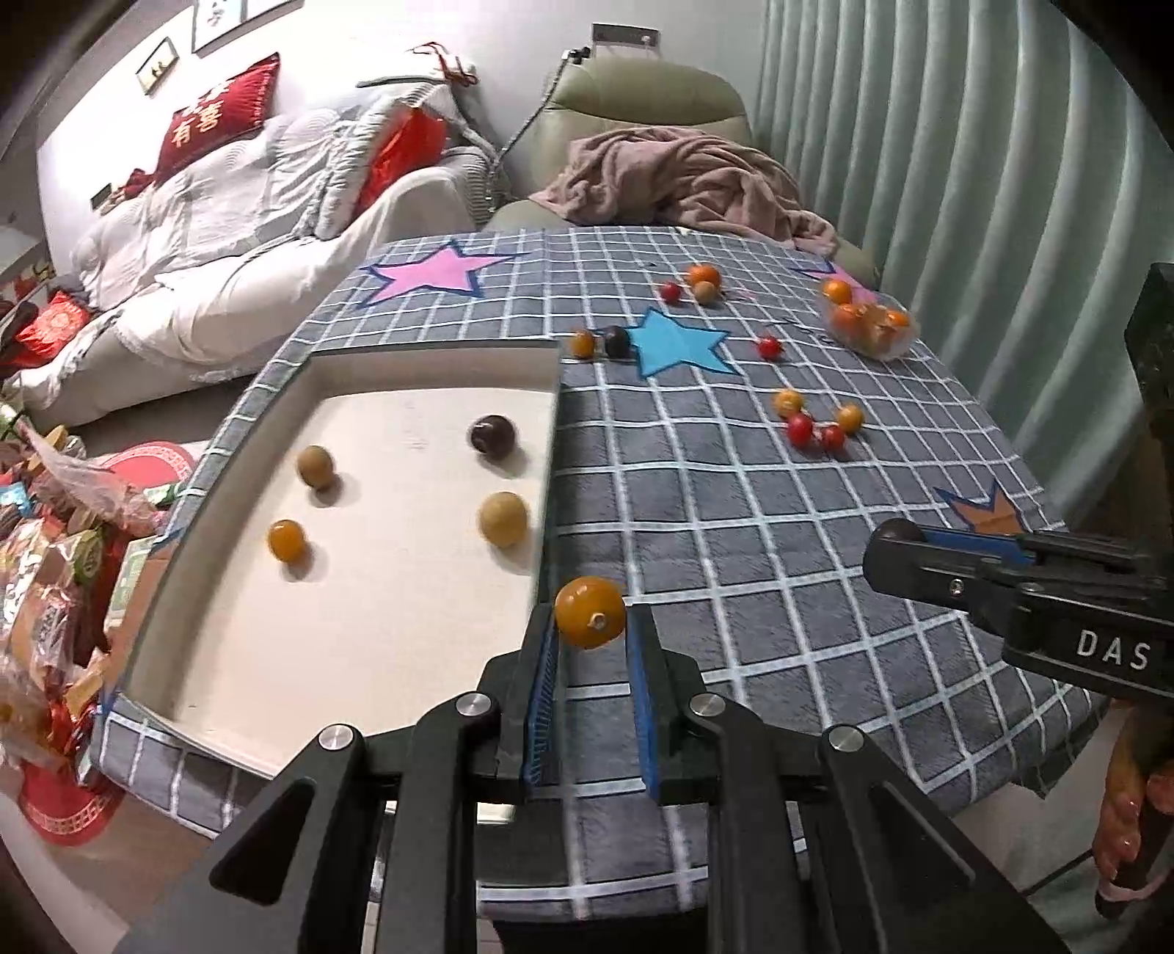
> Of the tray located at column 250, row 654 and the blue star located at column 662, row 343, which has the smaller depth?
Looks like the tray.
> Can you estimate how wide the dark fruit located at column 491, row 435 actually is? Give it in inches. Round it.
Approximately 1 inch.
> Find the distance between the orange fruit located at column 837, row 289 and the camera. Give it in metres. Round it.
It's 0.40 metres away.
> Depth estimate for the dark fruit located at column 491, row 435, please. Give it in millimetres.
255 millimetres from the camera.
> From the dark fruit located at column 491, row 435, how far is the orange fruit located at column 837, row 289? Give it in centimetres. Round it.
About 41 centimetres apart.
